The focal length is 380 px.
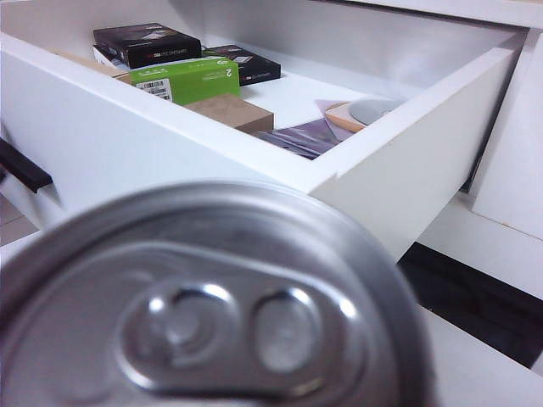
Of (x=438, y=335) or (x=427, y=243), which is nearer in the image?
(x=438, y=335)

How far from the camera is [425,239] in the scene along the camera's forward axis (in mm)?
489

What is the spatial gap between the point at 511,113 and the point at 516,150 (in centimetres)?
3.7

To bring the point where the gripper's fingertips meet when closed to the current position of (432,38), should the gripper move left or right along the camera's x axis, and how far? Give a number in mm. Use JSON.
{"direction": "right", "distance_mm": 166}

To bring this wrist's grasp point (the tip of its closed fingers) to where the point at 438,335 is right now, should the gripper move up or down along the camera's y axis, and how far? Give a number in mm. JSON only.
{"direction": "down", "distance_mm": 113}

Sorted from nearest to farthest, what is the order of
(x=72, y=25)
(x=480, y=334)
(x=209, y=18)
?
(x=480, y=334), (x=72, y=25), (x=209, y=18)

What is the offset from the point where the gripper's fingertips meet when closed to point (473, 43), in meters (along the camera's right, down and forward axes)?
(0.196, -0.188, 0.272)

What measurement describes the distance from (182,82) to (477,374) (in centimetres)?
46.3

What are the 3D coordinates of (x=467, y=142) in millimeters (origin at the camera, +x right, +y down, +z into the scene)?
(164, -51, 334)

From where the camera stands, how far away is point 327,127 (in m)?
0.451

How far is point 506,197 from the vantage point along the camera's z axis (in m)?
0.402

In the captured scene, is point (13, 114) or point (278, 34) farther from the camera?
point (278, 34)

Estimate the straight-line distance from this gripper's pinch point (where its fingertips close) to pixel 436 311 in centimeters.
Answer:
49.8

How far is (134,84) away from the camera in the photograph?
1.458ft

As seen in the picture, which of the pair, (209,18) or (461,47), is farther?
(209,18)

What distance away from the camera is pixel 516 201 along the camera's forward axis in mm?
399

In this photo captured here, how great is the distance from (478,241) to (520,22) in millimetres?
230

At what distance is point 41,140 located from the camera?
298 millimetres

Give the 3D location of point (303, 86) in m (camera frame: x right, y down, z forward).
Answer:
(0.039, -0.167, 0.556)

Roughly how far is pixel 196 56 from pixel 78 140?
1.021ft

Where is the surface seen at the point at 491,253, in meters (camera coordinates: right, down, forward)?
(0.244, 0.058, 0.440)

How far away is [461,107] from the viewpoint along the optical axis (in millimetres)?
273

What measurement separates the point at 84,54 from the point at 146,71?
0.195 m

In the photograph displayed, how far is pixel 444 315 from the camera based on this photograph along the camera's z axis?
521 mm

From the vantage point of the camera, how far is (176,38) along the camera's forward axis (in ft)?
1.698

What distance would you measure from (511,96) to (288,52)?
0.313 metres

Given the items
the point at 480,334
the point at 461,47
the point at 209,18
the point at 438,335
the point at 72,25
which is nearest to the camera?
the point at 461,47
